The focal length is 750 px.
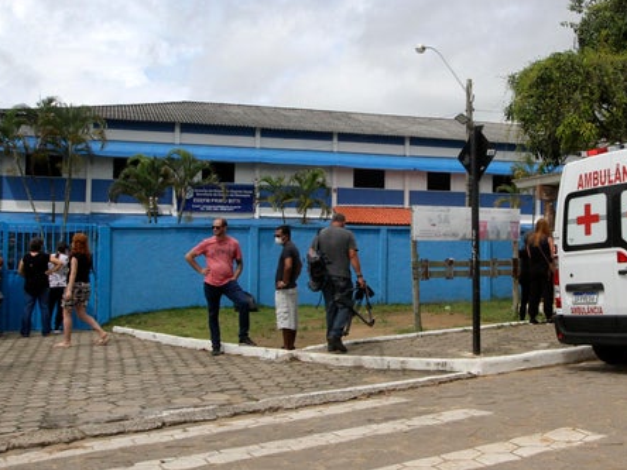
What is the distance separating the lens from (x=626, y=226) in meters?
7.74

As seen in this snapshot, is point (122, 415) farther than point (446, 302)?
No

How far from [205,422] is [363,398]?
5.14 feet

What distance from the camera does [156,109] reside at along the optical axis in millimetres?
37066

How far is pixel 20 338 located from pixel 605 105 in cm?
1259

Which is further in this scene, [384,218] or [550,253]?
[384,218]

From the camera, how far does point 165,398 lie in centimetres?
715

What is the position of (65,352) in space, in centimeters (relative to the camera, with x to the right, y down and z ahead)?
(-343, 163, 1055)

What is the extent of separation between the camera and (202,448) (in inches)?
210

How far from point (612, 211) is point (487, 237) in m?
4.73

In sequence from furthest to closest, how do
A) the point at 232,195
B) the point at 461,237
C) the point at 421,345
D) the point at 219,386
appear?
1. the point at 232,195
2. the point at 461,237
3. the point at 421,345
4. the point at 219,386

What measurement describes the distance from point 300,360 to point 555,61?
404 inches

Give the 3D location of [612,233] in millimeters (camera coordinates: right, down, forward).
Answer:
(3160, -15, 7884)

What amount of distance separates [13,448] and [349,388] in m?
3.10

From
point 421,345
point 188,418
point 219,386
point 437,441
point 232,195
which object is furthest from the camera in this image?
point 232,195

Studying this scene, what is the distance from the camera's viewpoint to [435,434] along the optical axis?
5.43 metres

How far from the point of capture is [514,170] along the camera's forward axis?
27716 millimetres

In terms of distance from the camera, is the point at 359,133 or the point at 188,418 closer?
the point at 188,418

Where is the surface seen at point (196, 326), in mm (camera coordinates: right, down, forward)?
(-1989, 1570, 12941)

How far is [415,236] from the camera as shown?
38.1 ft

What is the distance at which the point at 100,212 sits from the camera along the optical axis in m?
33.4

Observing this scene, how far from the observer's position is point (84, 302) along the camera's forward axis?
11045 millimetres

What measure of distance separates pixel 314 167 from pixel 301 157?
0.85m
